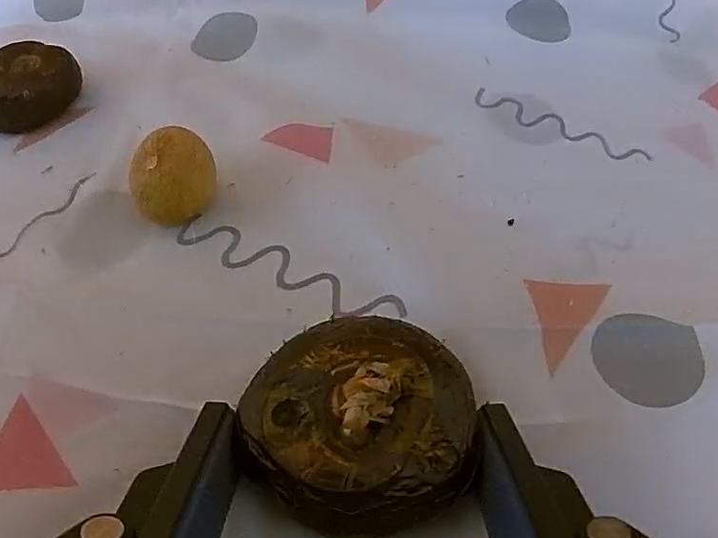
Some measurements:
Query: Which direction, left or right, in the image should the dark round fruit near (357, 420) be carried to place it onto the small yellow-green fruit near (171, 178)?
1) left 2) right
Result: 1)
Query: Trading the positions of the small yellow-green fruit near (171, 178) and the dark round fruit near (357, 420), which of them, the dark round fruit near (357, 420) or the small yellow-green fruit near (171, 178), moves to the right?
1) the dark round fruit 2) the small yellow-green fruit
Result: 2)
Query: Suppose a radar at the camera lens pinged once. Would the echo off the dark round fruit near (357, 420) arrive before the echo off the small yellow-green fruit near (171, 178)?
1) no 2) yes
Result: 2)
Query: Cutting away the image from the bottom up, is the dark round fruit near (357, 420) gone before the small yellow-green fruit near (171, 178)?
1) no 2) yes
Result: 2)
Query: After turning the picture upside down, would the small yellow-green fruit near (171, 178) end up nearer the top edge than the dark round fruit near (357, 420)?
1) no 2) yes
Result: 1)
